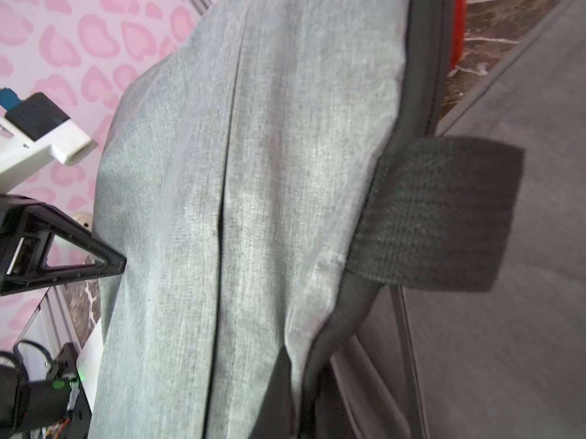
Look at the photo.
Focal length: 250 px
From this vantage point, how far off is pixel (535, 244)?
about 14.9 cm
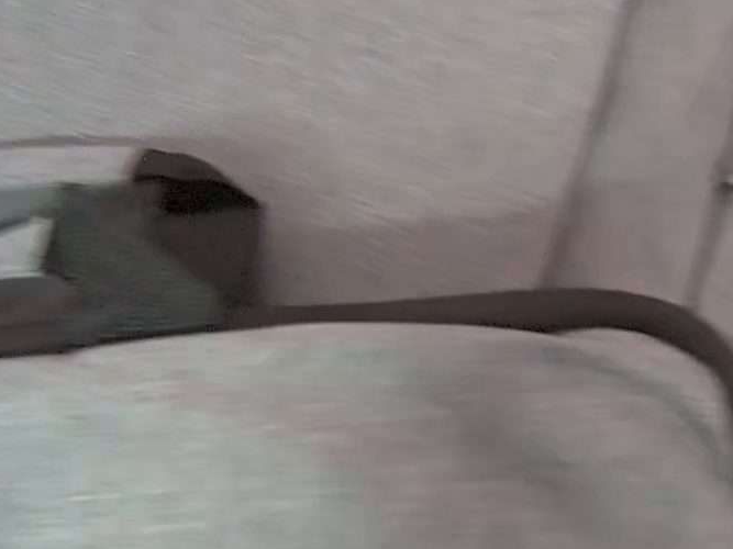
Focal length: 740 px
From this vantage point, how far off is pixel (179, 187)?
about 21.1 cm
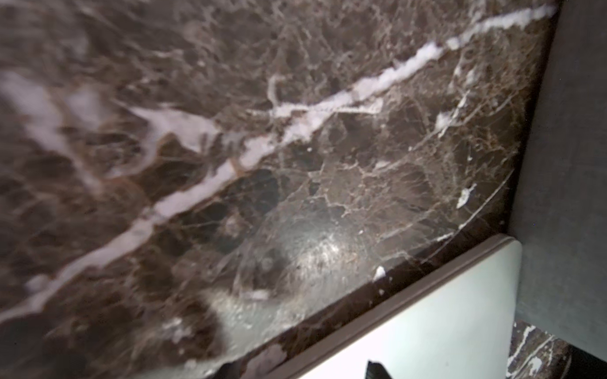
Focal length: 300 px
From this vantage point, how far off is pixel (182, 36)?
about 7.2 cm
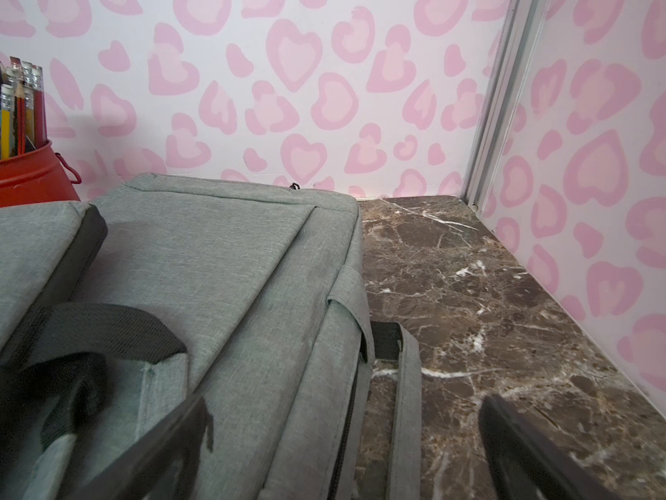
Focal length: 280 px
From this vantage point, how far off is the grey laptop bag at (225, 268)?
about 21.8 cm
